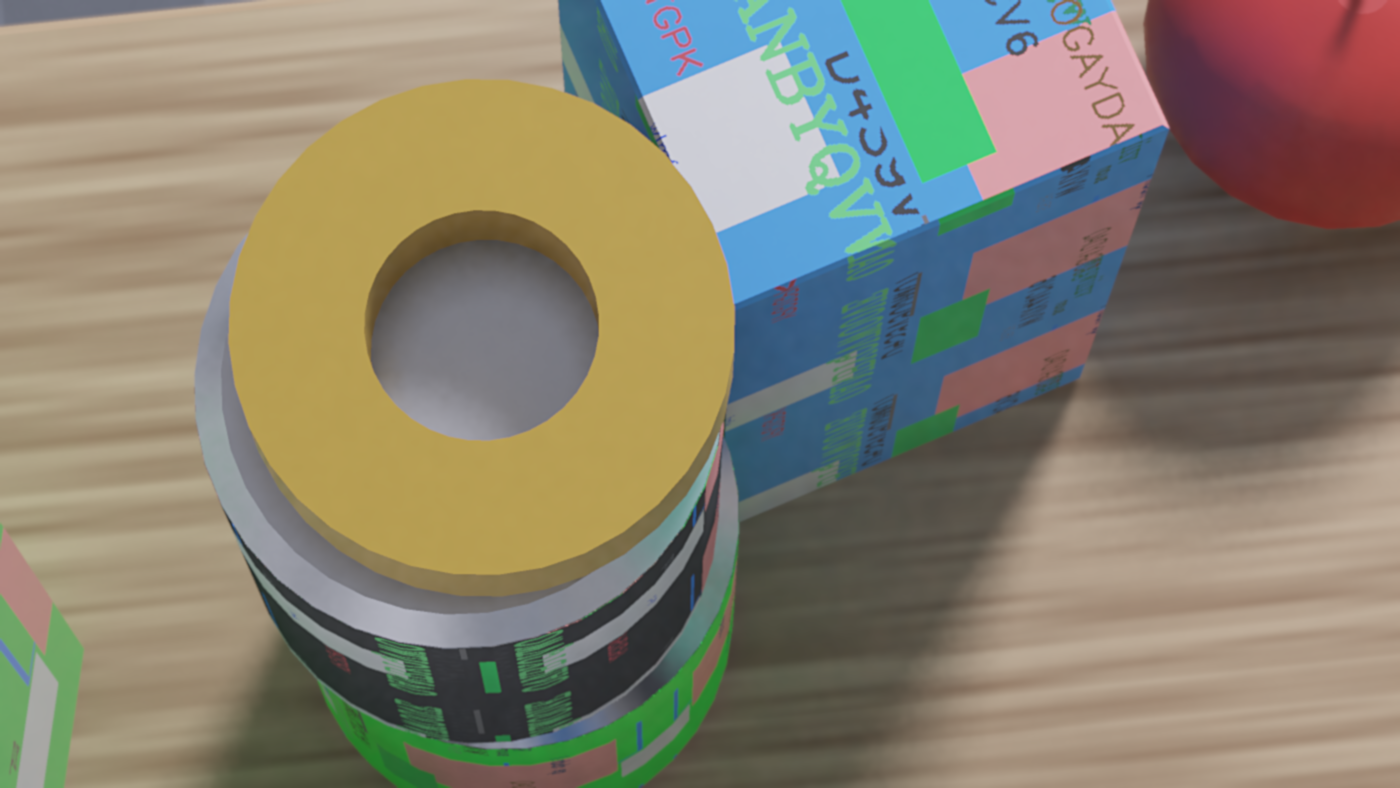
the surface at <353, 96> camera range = 1057 mm
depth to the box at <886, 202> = 857 mm
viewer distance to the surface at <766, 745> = 1035 mm
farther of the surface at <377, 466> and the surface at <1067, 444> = The surface at <1067, 444>
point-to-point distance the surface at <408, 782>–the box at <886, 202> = 194 mm
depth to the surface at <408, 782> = 1009 mm
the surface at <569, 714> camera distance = 908 mm
